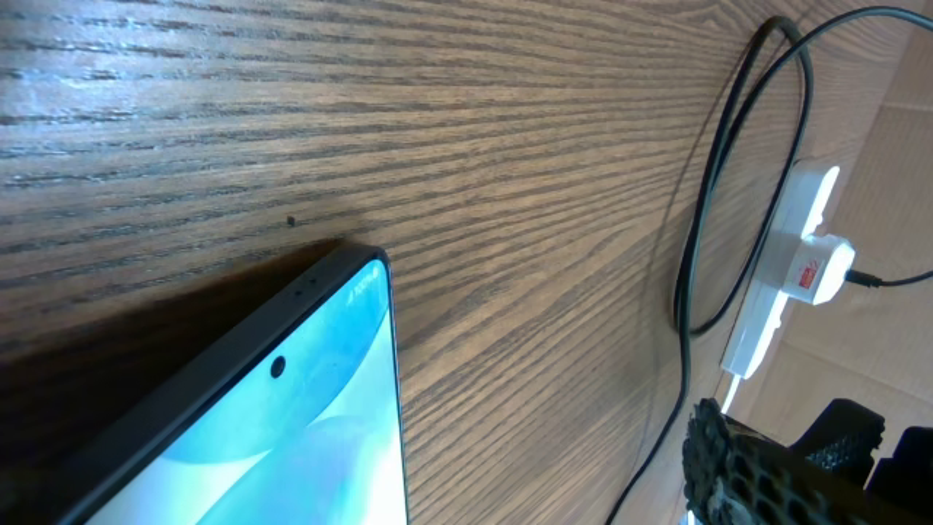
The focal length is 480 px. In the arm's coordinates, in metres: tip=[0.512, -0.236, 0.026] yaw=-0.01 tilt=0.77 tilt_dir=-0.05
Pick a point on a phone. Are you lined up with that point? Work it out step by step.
Phone: pixel (260, 439)
Spot straight below the gripper: (396, 376)
Offset right in the picture ≈ -0.032 m
Offset up in the picture ≈ 0.010 m (measured parallel to the ground, though from here the point appears below the landing spot)
Picture right, in the arm's axes = (cos(yaw), sin(yaw)) = (cos(-0.01), sin(-0.01)) = (1.000, -0.010)
Picture up, in the arm's axes = (-sin(yaw), cos(yaw)) = (0.010, 1.000)
Move = offset right × picture right + offset up × picture up = -0.032 × (1.000, -0.010) + 0.010 × (0.010, 1.000) = (-0.032, 0.010) m
Target = tip + move = (0.512, -0.236) + (-0.032, 0.010) = (0.480, -0.226) m
Distance to move = √((-0.032)² + 0.010²) = 0.034 m
Lined up (within 0.02 m)? 0.034 ≥ 0.02, so no
